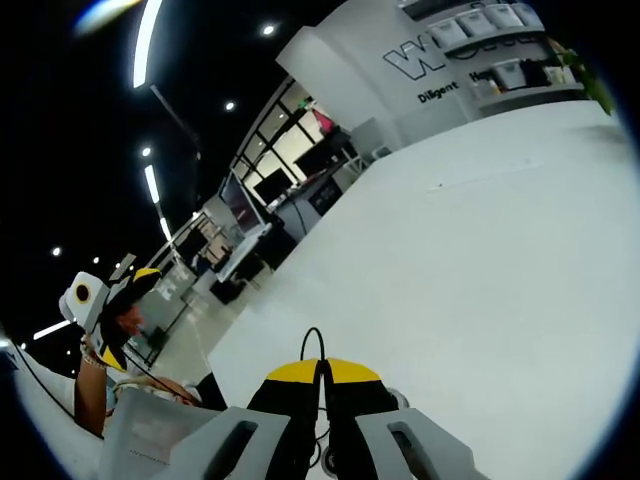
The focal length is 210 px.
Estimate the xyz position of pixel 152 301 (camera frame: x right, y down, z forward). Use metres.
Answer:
(-4.068, 1.102, 3.764)

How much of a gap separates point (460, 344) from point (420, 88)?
226.4cm

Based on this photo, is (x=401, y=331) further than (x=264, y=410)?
Yes

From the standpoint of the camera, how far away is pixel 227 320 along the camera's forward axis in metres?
2.724

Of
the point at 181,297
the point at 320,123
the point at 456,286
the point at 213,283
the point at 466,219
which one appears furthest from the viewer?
the point at 181,297

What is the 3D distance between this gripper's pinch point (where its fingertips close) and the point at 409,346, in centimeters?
11.5

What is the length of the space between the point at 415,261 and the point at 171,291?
541.1 cm

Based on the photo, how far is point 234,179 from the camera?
26.47 inches

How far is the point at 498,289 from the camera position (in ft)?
0.528

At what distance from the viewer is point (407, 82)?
55.68 inches

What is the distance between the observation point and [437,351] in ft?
0.547

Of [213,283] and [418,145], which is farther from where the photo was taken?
[213,283]

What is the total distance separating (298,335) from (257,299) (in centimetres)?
29.3

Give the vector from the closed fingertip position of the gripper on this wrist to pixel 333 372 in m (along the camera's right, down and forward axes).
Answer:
(0.001, -0.009, -0.040)

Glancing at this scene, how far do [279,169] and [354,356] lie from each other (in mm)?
2832

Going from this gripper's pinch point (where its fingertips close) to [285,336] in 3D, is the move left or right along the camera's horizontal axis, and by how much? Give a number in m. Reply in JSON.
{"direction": "left", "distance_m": 0.070}

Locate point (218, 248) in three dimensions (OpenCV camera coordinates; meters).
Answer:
(-2.180, -0.145, 4.056)

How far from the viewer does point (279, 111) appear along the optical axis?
9.882 feet

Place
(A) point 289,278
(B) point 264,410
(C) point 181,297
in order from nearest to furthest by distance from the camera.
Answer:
(B) point 264,410 → (A) point 289,278 → (C) point 181,297

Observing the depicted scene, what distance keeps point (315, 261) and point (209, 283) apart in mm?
3393

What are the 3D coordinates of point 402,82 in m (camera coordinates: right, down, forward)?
(0.781, -1.692, 1.435)

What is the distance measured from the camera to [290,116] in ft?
9.884

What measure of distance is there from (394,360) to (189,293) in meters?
5.322

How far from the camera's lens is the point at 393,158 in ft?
2.836

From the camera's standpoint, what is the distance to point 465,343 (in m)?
0.151

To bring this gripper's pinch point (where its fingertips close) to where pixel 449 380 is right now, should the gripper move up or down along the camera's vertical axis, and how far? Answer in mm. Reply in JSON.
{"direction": "down", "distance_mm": 47}
